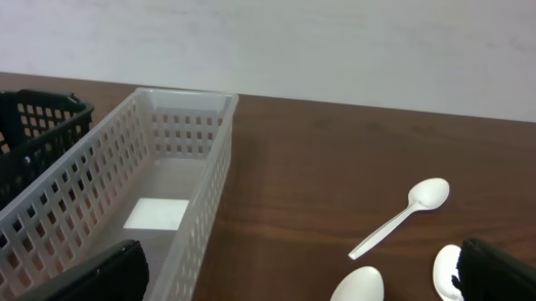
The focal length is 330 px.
Relative to the hand, does the white spoon at (356, 299) fall on the left or right?
=> right
Left or right of the gripper: the white basket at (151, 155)?
=> left
Sideways, where's the black container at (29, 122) compared to the fingertips, in inches? Number only. Use signs: + is right.
=> -12.0
After a 4.5 inches push forward along its pointing axis, is the end effector still shy of the white handle at (386, 228)?
=> yes
